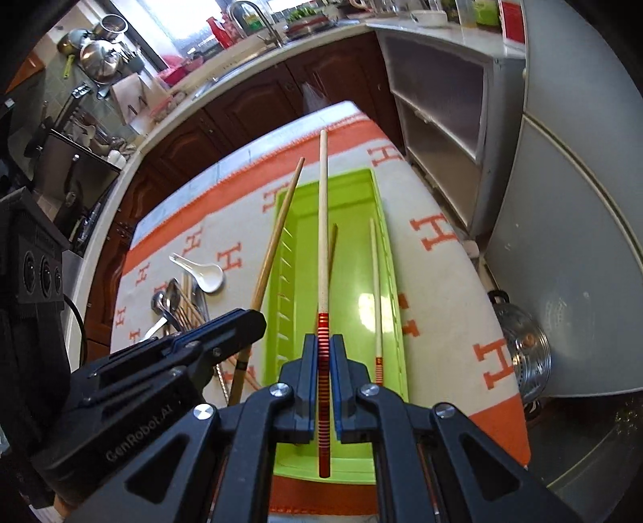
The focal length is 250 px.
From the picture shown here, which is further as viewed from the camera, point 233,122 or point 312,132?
point 233,122

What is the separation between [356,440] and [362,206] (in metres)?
0.26

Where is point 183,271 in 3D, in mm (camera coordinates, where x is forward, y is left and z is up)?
(368, 235, 10)

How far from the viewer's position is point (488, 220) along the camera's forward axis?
26.73 inches

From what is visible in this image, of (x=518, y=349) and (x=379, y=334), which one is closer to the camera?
(x=379, y=334)

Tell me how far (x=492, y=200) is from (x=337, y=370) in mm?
761

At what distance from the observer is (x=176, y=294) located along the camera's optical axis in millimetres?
343

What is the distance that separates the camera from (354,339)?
0.23 metres

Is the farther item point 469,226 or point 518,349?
point 469,226

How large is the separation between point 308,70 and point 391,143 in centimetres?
71.3

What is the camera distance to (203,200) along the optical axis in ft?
1.44

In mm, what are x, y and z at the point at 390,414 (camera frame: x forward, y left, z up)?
(66, -21, -42)

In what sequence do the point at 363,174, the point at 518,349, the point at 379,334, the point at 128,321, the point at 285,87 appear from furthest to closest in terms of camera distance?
the point at 285,87 → the point at 518,349 → the point at 128,321 → the point at 363,174 → the point at 379,334

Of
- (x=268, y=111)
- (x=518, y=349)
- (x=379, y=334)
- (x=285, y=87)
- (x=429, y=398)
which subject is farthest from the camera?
(x=268, y=111)

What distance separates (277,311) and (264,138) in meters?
0.42

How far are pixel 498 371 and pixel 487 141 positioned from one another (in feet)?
1.75

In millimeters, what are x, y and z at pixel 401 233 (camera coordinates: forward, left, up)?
(255, -86, 47)

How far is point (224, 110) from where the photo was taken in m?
0.76

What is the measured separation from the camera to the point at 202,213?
1.371 feet

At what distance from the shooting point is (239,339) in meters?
0.12

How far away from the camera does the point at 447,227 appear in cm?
23.8

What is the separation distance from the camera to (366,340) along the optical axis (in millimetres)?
220

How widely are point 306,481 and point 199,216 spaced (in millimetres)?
452
